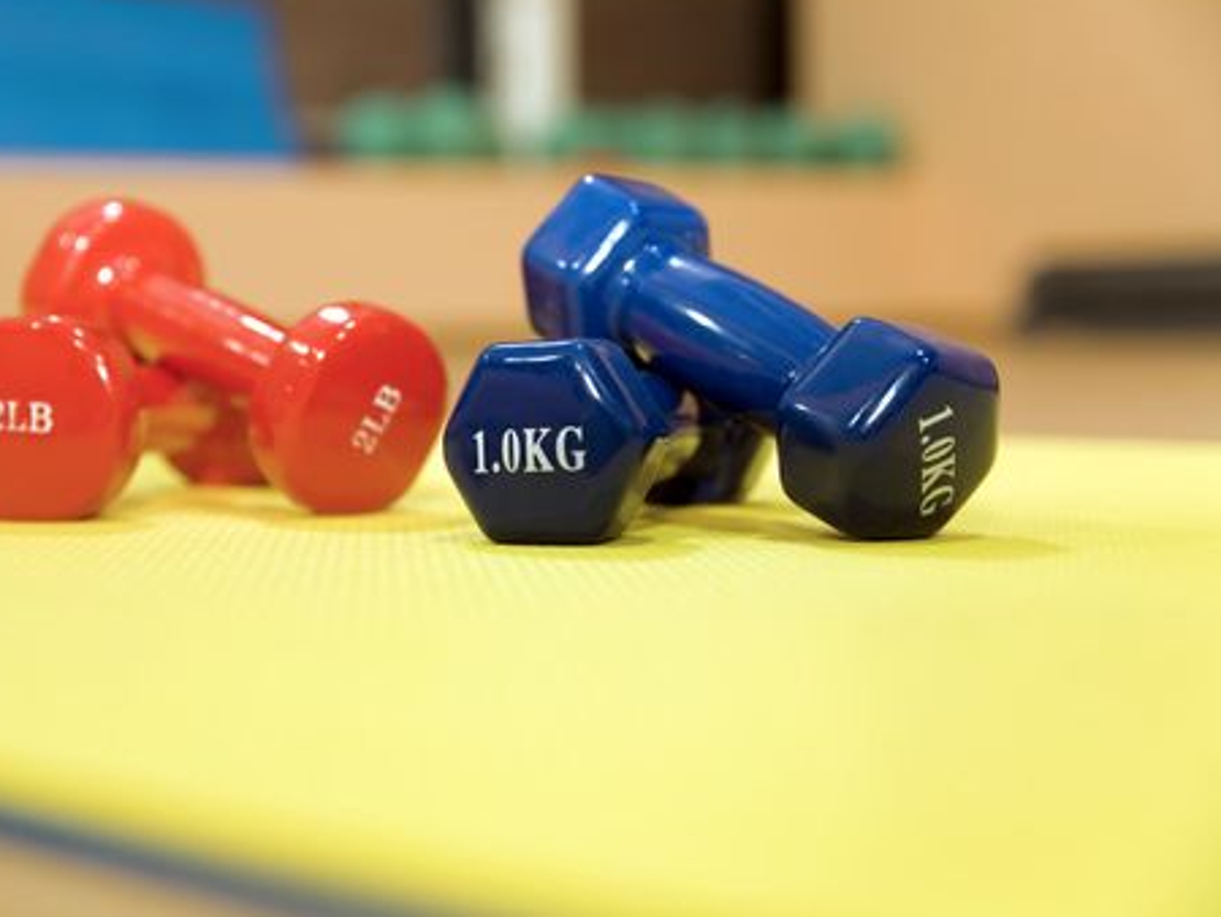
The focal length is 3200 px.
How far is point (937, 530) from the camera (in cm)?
95.9
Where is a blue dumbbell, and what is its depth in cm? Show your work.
Pixel: (774, 362)
Edges: (541, 226), (980, 481)
Apparent size = √((980 − 541)² + (481 − 226)²) = 508 px
Physical size ≈ 15.4 cm
Depth = focal length × physical size ÷ apparent size = 3200 × 15.4 ÷ 508 = 97.0 cm
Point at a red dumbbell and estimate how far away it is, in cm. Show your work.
Pixel: (291, 378)
Edges: (47, 237), (427, 454)
Apparent size = √((427 − 47)² + (454 − 237)²) = 438 px
Physical size ≈ 14.0 cm
Depth = focal length × physical size ÷ apparent size = 3200 × 14.0 ÷ 438 = 102.3 cm
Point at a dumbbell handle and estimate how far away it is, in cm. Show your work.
Pixel: (714, 329)
Edges: (617, 280), (799, 370)
Apparent size = √((799 − 617)² + (370 − 280)²) = 203 px
Physical size ≈ 6.3 cm
Depth = focal length × physical size ÷ apparent size = 3200 × 6.3 ÷ 203 = 99.3 cm
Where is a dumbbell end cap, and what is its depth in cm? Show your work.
Pixel: (554, 440)
Edges: (454, 481), (655, 400)
Apparent size = √((655 − 454)² + (481 − 400)²) = 217 px
Physical size ≈ 6.3 cm
Depth = focal length × physical size ÷ apparent size = 3200 × 6.3 ÷ 217 = 92.9 cm
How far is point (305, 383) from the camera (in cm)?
99.5
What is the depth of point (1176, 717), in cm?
73.2
